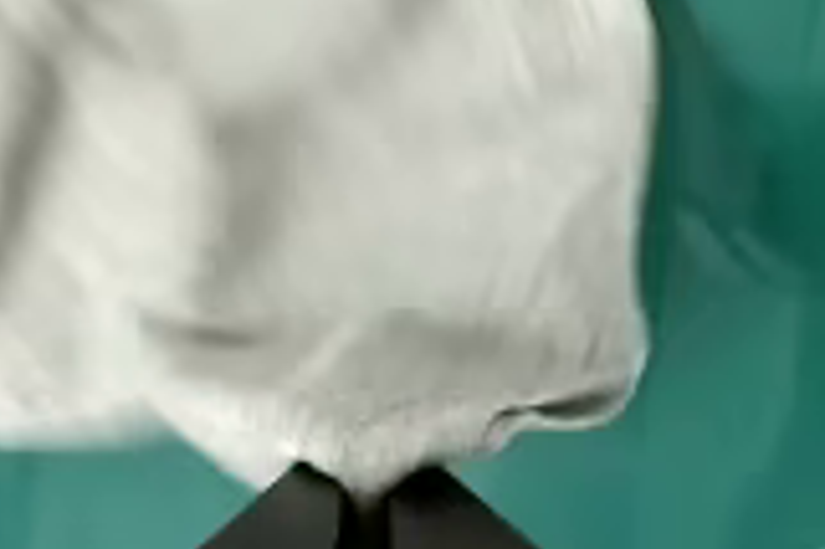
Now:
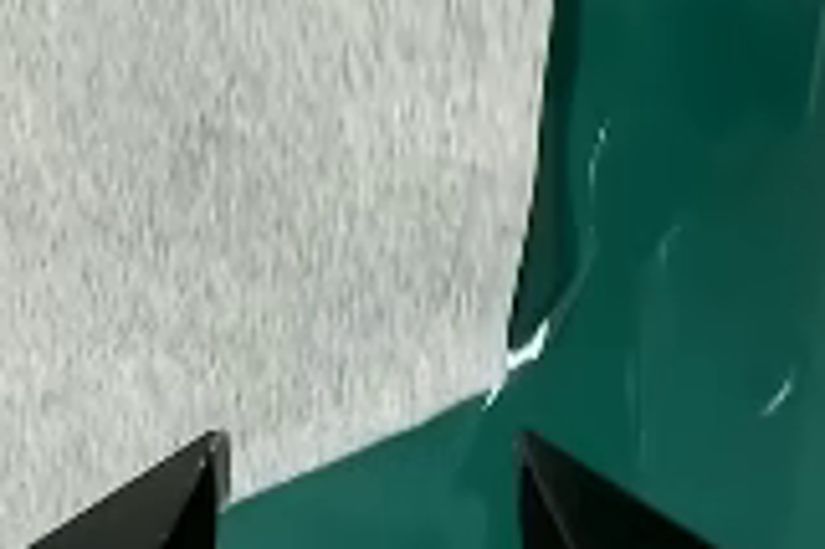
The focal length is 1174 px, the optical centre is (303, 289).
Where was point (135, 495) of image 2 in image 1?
on the gripper
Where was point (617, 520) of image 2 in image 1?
on the gripper
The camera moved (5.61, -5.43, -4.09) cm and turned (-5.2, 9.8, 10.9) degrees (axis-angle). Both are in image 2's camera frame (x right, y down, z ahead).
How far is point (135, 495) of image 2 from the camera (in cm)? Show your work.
Same point in image 1: it moves with the camera, so can't triangulate
Estimated depth: about 14.2 cm
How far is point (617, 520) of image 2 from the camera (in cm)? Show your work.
Same point in image 1: it moves with the camera, so can't triangulate
Estimated depth: about 13.2 cm
